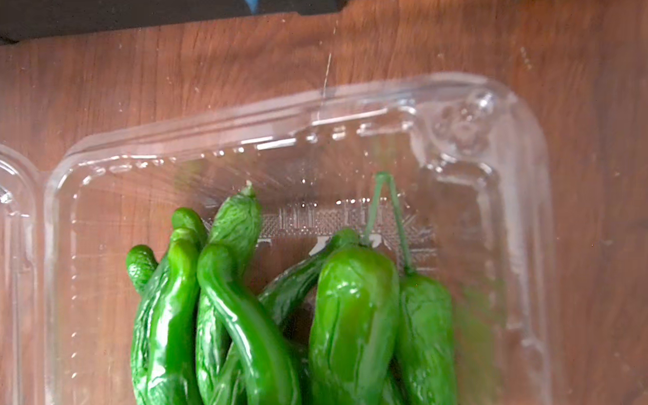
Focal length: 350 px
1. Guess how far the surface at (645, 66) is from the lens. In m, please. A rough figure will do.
Estimated at 0.11 m.
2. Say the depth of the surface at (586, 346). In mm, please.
Close to 110 mm.
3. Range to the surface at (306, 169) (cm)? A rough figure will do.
Looks like 14 cm.
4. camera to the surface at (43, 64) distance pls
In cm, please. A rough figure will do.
Approximately 18 cm.
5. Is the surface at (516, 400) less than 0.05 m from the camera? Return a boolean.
false
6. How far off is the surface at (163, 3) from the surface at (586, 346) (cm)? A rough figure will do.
18 cm
